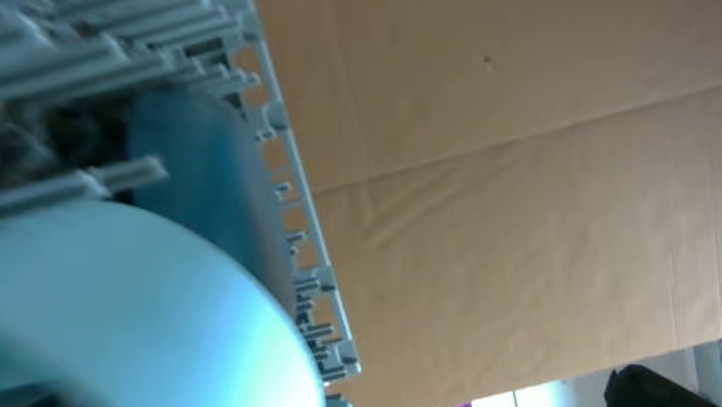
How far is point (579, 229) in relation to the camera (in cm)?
73.5

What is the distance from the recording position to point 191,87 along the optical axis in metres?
0.310

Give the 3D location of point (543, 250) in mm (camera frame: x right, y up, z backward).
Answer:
(279, -72, -745)

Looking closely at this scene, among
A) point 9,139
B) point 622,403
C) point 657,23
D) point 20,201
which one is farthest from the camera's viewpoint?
point 657,23

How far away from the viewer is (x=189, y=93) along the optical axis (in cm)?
29.9

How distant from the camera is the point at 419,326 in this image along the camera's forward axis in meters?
0.779

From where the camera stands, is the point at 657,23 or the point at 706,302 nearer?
the point at 657,23

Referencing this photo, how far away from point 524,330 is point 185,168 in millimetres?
662

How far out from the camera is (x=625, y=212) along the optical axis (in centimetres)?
72.7

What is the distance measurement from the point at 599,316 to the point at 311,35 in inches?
24.07

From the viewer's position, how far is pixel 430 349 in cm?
78.7

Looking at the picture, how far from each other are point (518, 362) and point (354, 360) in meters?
0.342

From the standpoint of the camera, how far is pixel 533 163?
71.4 centimetres

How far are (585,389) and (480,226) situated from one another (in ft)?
9.360

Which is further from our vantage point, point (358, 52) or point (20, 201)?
point (358, 52)

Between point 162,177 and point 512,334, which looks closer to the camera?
point 162,177

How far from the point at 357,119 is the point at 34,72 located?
20.06 inches

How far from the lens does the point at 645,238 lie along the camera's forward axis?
0.736 meters

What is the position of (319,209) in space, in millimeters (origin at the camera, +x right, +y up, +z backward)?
(-62, -10, -741)

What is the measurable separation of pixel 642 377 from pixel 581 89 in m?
0.682

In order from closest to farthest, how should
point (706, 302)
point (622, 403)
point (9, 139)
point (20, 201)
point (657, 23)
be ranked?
1. point (622, 403)
2. point (20, 201)
3. point (9, 139)
4. point (657, 23)
5. point (706, 302)

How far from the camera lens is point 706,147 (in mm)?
699

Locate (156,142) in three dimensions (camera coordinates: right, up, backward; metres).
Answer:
(-0.107, 0.032, -0.263)
